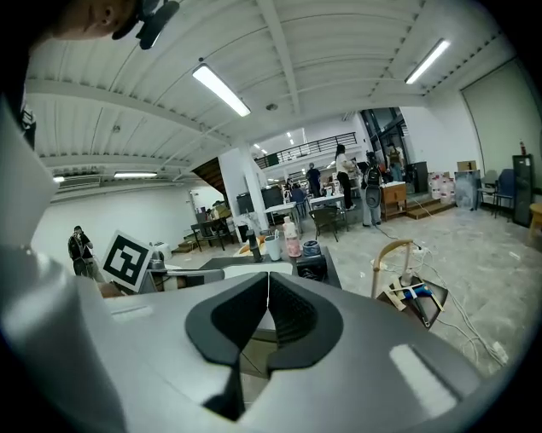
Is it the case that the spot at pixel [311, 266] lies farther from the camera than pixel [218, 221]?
no
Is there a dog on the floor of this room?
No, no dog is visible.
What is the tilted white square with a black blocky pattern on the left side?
It is a printed square fiducial marker, the kind used for tracking by cameras.
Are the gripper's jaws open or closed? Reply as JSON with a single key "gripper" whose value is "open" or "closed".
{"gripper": "closed"}
